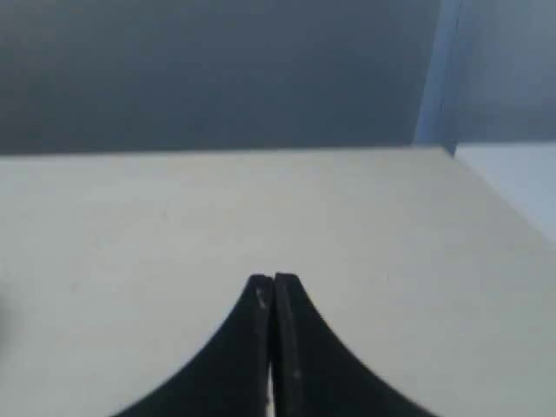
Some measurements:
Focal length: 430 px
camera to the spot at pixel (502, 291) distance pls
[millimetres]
421 millimetres.
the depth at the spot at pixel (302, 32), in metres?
Looks like 0.799 metres.
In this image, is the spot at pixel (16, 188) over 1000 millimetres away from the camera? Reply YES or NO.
NO
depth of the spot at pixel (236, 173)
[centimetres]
The spot at pixel (236, 173) sits about 62.8 centimetres away.
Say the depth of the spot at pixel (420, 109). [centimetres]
Depth: 89.8 centimetres.
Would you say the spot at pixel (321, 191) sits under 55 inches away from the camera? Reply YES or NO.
YES
